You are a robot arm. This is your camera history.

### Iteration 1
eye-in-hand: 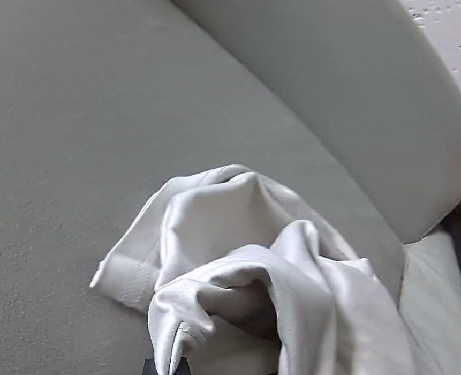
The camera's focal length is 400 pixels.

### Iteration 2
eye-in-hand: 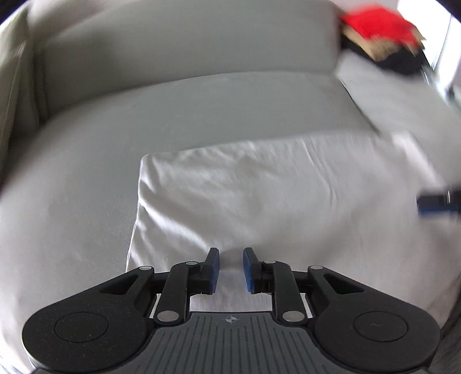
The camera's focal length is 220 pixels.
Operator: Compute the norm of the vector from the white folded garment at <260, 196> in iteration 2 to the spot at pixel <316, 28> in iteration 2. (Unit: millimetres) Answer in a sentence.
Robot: The segment joining the white folded garment at <260, 196> in iteration 2 and the spot at pixel <316, 28> in iteration 2 has a length of 589 mm.
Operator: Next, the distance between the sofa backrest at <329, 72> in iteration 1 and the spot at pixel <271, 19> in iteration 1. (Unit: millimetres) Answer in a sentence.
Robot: Taking depth into account, the sofa backrest at <329, 72> in iteration 1 and the spot at pixel <271, 19> in iteration 1 are 113 mm apart.
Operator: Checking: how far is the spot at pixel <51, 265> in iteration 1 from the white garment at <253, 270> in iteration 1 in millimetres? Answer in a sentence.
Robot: From the spot at pixel <51, 265> in iteration 1 to the white garment at <253, 270> in iteration 1 it is 96 mm.
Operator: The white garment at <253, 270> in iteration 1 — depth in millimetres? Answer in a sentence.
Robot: The white garment at <253, 270> in iteration 1 lies at roughly 169 mm from the camera.
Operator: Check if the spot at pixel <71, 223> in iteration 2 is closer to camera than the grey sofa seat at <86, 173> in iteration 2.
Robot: Yes.
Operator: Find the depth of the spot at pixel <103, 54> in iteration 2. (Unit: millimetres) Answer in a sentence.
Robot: The spot at pixel <103, 54> in iteration 2 lies at roughly 440 mm from the camera.
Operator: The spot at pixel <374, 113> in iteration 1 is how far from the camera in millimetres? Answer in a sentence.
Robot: The depth of the spot at pixel <374, 113> in iteration 1 is 593 mm.
